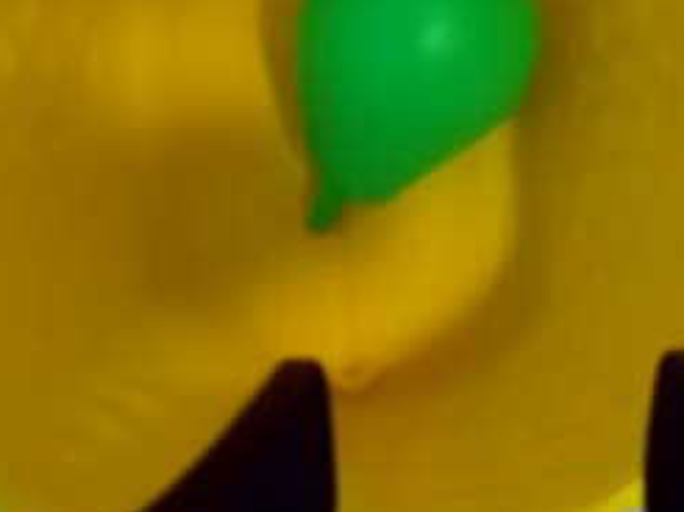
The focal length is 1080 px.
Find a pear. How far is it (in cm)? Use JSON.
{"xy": [412, 54], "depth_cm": 27.3}
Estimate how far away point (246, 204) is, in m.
0.334
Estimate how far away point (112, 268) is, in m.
0.311
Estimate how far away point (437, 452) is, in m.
0.285
